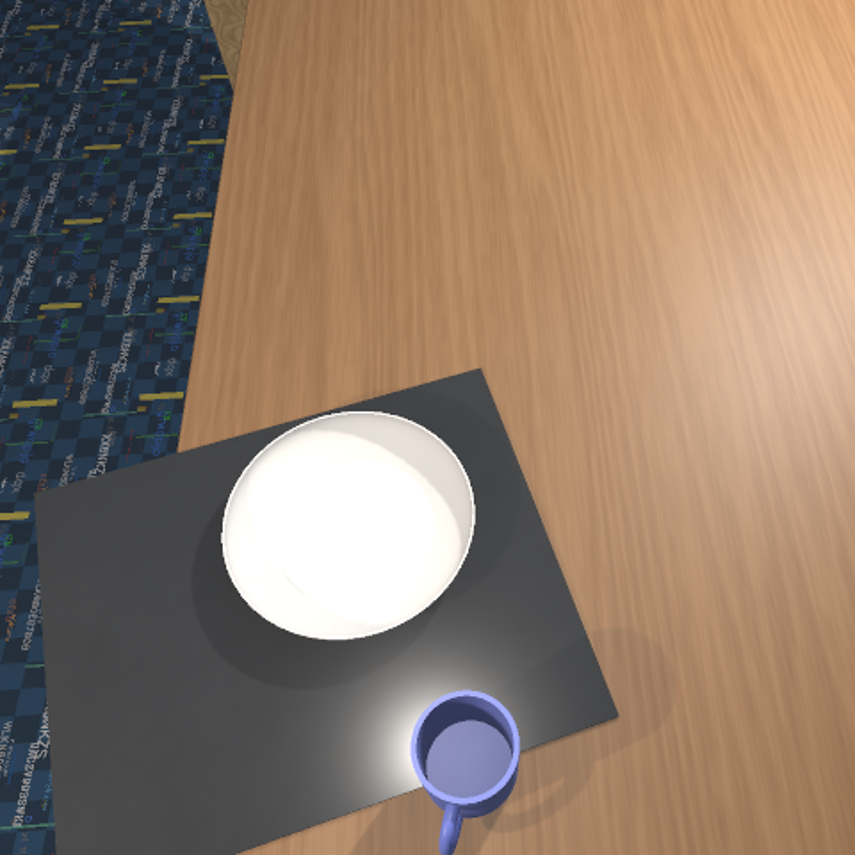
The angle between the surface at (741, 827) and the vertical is 90°.
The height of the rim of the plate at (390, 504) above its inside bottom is 2.6 cm.
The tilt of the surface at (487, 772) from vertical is 90°.
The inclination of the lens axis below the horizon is 58°.
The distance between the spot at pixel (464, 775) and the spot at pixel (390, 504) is 24.0 cm.
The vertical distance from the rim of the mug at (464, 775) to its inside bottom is 6.8 cm.
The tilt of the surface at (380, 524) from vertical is 90°.
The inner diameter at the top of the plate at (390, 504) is 21.1 cm.
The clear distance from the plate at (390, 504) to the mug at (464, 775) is 8.0 cm.
